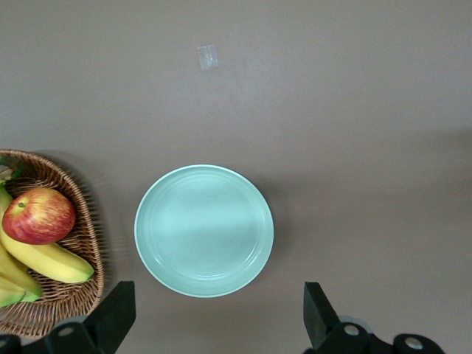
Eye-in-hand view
If the end effector travels 4.7 inches straight along where it's pointed, does it stop short of the mint-green plate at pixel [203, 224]?
=> Yes.
Side offset from my fingertips to the brown wicker basket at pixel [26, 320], in inches?
=> Left: 12.2 inches.
Where is the brown wicker basket vertically relative to where my hand is pointing, in the wrist camera image, in inches?
=> Down: 6.8 inches.
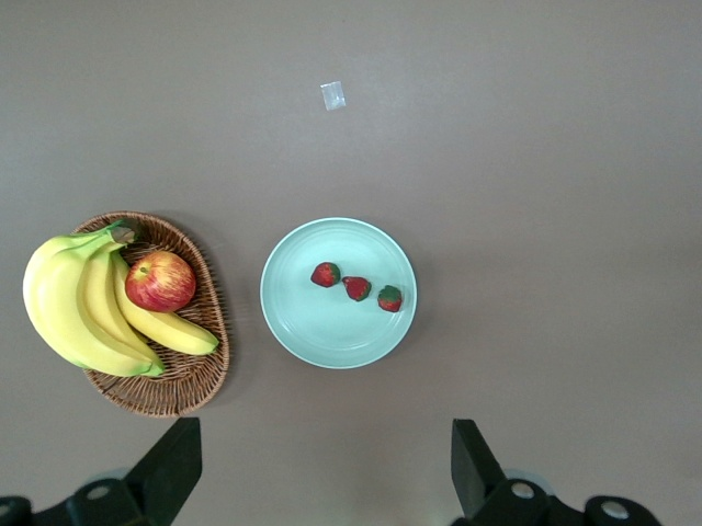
If the end effector travels 10 inches straight along where it's pointed, does it stop short of the mint-green plate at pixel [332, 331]?
=> Yes.
Side offset from my fingertips to the strawberry at pixel [325, 274], in inches?
=> Left: 1.0 inches.
Where is the apple vertically relative to where my hand is pointing, in the wrist camera image, in inches?
=> Up: 0.5 inches.
